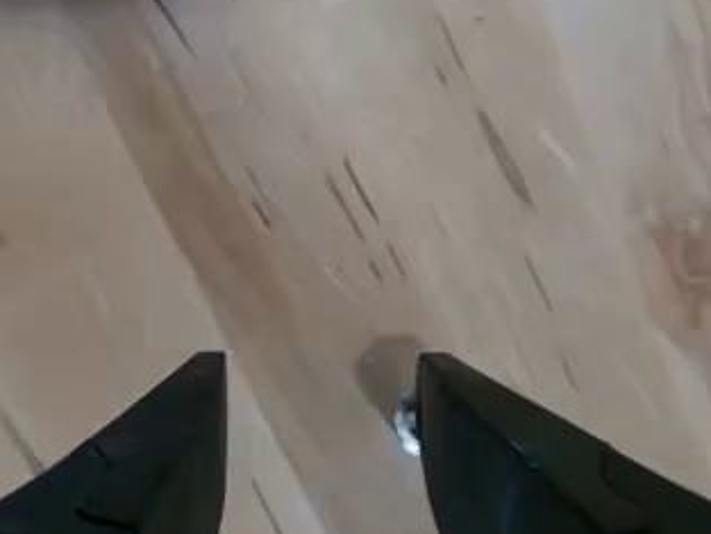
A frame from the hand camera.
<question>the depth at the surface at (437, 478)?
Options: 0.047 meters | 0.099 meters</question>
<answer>0.099 meters</answer>
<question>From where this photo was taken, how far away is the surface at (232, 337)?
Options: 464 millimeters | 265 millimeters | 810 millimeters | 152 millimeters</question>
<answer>152 millimeters</answer>
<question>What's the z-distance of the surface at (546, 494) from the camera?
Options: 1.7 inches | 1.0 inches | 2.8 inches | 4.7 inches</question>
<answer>2.8 inches</answer>
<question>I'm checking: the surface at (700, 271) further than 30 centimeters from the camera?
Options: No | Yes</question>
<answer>No</answer>
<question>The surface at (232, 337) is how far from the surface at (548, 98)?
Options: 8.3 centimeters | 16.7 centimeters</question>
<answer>8.3 centimeters</answer>
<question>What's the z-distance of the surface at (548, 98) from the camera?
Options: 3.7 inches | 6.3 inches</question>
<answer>6.3 inches</answer>
